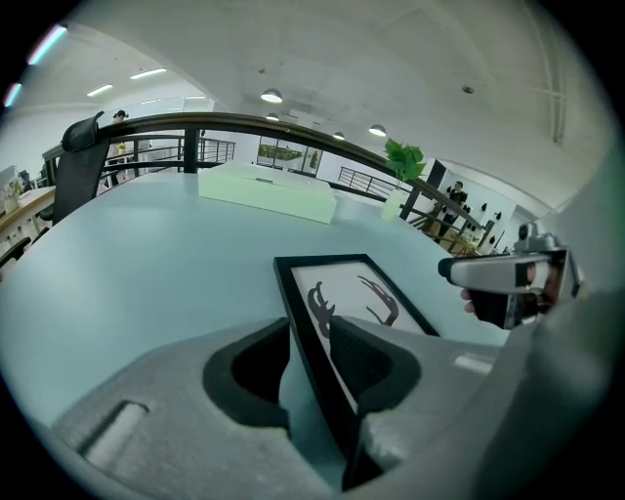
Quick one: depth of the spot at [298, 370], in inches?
roughly 3.4in

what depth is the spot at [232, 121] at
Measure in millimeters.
roughly 459mm

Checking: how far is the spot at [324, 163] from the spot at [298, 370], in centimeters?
roughly 648.4cm

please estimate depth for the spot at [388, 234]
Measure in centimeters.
roughly 39.5cm

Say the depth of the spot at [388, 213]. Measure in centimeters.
roughly 52.4cm

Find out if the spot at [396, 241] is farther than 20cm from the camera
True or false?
true

